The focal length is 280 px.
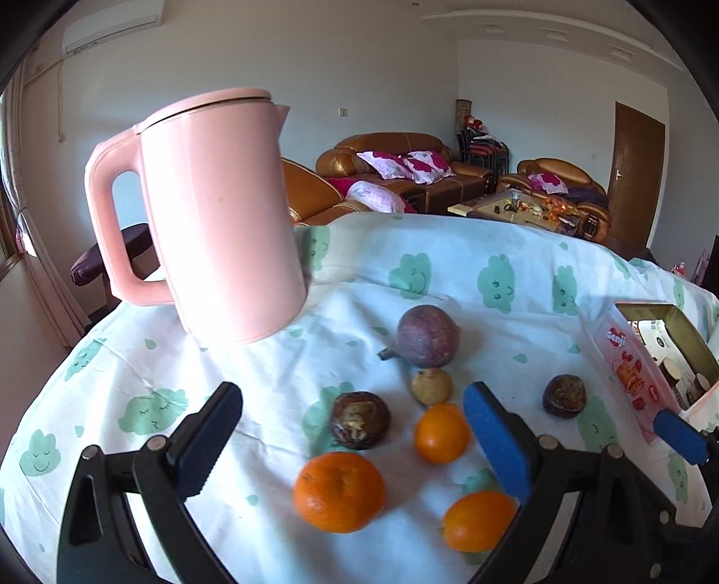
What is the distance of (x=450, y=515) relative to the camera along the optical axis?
4.03 inches

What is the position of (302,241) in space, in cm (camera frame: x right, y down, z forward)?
(-5.9, -7.9, 32.3)

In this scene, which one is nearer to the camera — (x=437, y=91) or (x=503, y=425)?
(x=503, y=425)

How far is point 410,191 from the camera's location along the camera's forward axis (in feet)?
6.472

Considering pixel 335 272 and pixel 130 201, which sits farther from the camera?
pixel 130 201

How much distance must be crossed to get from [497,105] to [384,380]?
477.4cm

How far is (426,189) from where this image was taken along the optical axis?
212.6 cm

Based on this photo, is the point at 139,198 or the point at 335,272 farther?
the point at 139,198

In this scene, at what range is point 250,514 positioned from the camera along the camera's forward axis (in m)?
0.117

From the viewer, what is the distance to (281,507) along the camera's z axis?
4.83 inches

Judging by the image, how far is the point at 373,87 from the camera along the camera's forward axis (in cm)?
232.2

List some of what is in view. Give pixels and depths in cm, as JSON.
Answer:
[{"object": "pink kettle", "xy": [216, 216], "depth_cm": 17.6}]

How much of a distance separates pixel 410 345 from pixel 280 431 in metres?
0.106

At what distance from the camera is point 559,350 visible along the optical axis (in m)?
0.202

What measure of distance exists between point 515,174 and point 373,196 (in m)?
2.928

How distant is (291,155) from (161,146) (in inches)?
94.85

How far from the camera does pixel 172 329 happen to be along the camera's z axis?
0.243 meters

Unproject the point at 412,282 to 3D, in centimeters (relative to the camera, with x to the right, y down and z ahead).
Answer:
(6.4, -2.6, 28.1)
